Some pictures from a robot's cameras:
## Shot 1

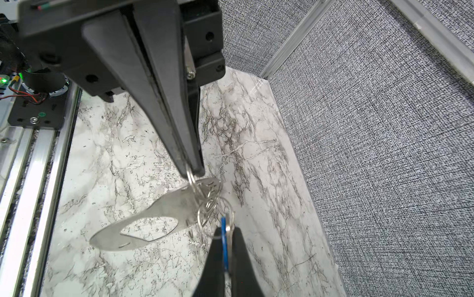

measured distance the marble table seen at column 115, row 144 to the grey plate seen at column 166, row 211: 19cm
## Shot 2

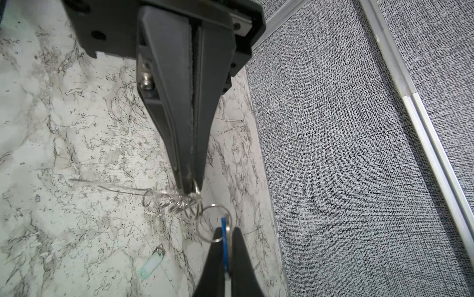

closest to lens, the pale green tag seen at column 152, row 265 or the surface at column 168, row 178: the pale green tag seen at column 152, row 265
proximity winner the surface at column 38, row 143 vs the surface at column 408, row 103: the surface at column 38, row 143
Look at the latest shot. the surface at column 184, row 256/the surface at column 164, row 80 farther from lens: the surface at column 184, row 256
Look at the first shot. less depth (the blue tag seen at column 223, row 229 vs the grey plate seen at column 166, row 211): the blue tag
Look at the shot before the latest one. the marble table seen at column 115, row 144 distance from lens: 38cm
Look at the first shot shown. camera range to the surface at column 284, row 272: 45cm
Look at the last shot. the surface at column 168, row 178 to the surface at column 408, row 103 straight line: 63cm
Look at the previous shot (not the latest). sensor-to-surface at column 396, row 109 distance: 47cm
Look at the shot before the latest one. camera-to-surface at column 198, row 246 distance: 37cm
